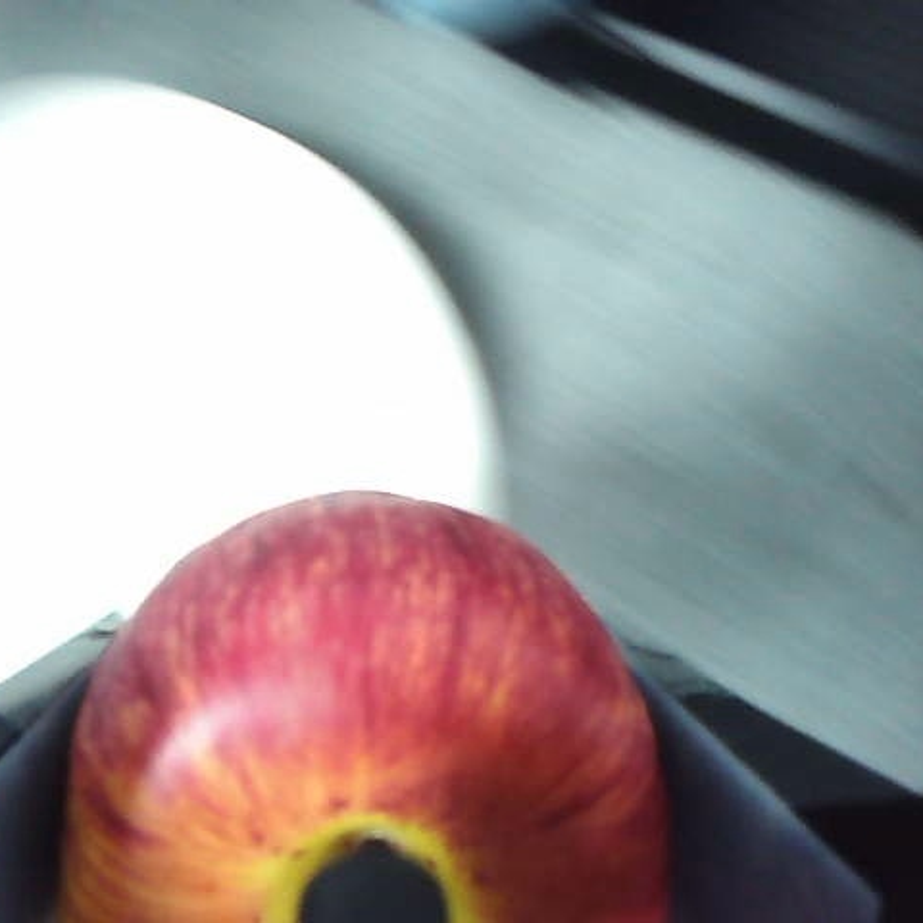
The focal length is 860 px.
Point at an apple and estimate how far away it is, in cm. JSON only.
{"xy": [368, 668], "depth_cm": 7.9}
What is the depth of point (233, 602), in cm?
8.4
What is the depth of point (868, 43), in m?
0.20
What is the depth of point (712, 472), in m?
0.21
